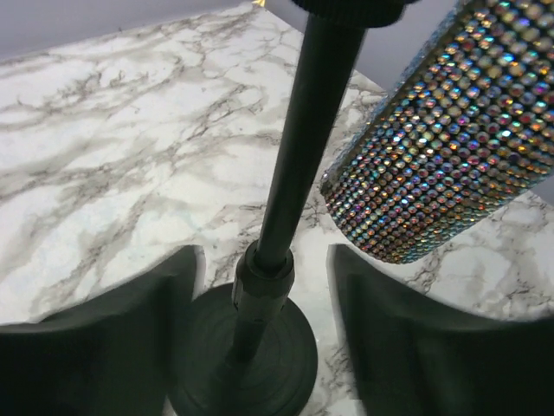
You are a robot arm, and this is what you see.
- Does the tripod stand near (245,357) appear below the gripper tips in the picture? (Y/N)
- Y.
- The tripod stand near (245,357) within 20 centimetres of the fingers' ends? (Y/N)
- Y
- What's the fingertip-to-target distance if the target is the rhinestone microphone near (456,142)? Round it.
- The gap is 0.10 metres.
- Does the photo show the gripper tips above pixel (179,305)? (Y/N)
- Y.
